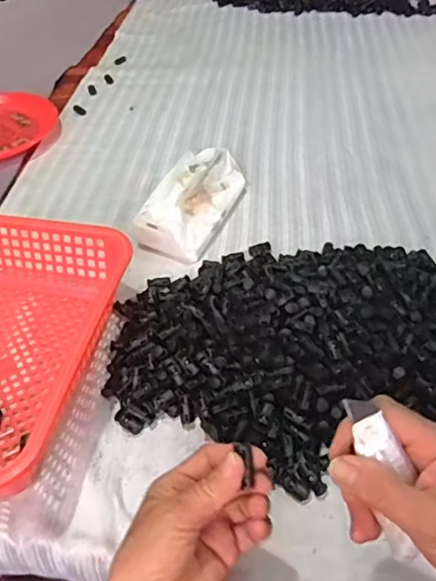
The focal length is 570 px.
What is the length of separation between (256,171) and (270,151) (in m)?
0.058

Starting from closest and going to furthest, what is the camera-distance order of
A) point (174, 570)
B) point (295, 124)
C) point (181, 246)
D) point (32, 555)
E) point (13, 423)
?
point (174, 570), point (32, 555), point (13, 423), point (181, 246), point (295, 124)

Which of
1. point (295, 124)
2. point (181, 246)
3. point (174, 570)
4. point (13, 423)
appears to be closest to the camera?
point (174, 570)

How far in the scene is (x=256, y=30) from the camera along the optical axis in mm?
1171

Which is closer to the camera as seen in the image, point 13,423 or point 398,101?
point 13,423

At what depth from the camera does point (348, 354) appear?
53.1cm

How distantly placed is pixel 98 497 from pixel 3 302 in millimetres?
261

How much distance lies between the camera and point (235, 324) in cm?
55.5

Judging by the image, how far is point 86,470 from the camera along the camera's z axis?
49.0 centimetres

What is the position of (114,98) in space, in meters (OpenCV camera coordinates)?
(-0.181, -0.336, 0.961)

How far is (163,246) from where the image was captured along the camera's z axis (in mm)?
665

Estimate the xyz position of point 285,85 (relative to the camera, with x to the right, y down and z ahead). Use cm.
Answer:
(11.4, -35.4, 97.4)

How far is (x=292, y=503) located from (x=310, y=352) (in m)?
0.127

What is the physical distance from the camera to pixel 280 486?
48.5 centimetres

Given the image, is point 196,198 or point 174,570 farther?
point 196,198

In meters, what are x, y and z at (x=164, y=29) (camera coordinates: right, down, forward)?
(-0.117, -0.567, 1.196)

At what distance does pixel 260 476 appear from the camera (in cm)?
37.1

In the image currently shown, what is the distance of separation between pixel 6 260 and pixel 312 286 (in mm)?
344

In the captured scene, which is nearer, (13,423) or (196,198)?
(13,423)

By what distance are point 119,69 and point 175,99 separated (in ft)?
0.612

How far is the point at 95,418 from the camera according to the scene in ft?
1.712

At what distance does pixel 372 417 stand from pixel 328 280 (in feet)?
0.908

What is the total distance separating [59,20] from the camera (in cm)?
124.6
